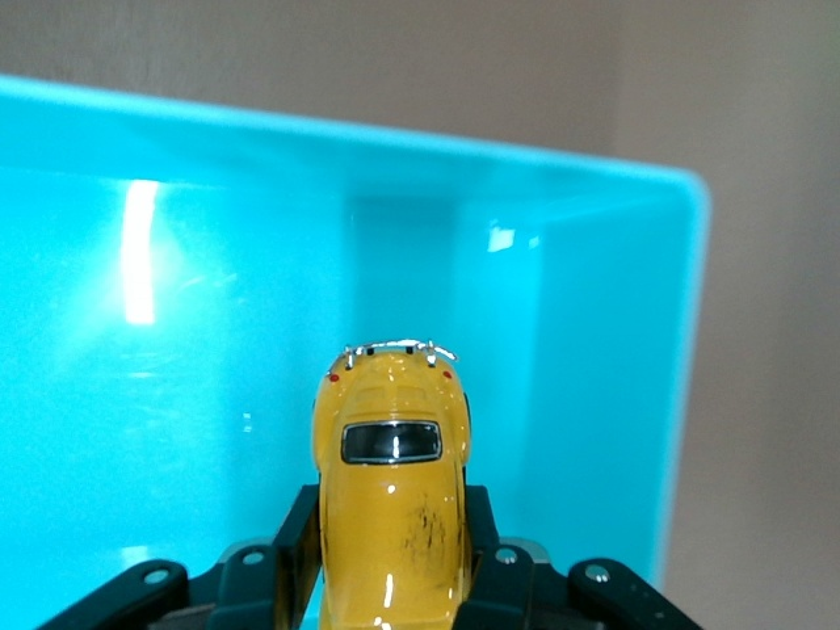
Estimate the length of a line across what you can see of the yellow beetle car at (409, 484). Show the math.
Physical span ≈ 3.8 cm
Edges: (321, 485), (464, 484)
Apparent span = √((464 − 321)² + (485 − 484)²) = 143 px
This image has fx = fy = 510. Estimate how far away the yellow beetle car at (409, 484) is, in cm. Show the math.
Depth = focal length × physical span ÷ apparent span = 510 × 3.8 ÷ 143 = 13.6 cm
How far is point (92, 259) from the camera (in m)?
0.21
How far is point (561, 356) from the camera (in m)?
0.26
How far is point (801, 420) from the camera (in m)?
0.36
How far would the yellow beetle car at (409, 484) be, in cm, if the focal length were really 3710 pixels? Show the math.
Depth = focal length × physical span ÷ apparent span = 3710 × 3.8 ÷ 143 = 98.6 cm
